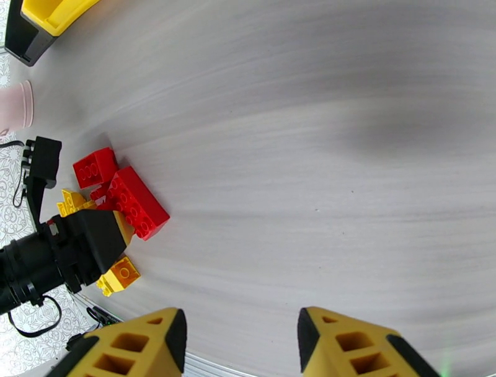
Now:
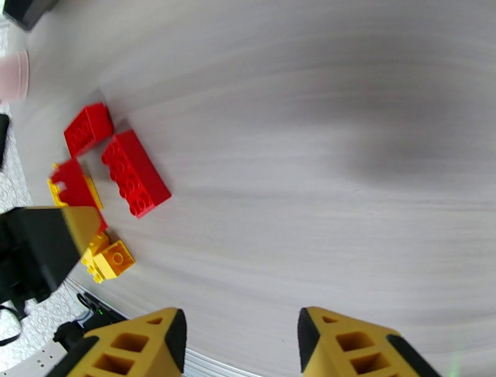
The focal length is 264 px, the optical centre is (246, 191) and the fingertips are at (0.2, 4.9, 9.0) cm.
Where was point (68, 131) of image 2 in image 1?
[77, 166]
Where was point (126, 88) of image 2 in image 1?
[124, 128]
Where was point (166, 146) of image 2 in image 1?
[160, 176]
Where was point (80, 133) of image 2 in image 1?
[89, 171]
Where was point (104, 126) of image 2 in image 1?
[110, 167]
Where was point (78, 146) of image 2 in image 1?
[87, 181]
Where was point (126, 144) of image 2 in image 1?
[126, 178]
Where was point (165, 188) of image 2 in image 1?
[164, 211]
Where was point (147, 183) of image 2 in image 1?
[147, 208]
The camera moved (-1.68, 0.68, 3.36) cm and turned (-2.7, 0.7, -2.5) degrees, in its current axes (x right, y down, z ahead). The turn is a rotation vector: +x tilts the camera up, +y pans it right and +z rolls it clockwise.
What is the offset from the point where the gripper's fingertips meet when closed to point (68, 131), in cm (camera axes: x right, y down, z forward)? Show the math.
In image 1: (77, 166)
Lens distortion: too large to triangulate
Estimated depth ≈ 20.3 cm
Right of the camera ≈ -17.3 cm
Down from the camera ≈ -5.8 cm
From the fingertips = (right, down, depth) − fingertips = (-17.3, -5.8, 20.3) − (0.2, 4.9, 9.0) = (-17.5, -10.7, 11.3) cm
Between the fingers? no
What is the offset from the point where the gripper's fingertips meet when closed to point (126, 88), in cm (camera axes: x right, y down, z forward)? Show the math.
In image 1: (124, 128)
Lens distortion: too large to triangulate
Estimated depth ≈ 17.7 cm
Right of the camera ≈ -9.4 cm
Down from the camera ≈ -8.1 cm
From the fingertips = (right, down, depth) − fingertips = (-9.4, -8.1, 17.7) − (0.2, 4.9, 9.0) = (-9.6, -13.0, 8.7) cm
Between the fingers? no
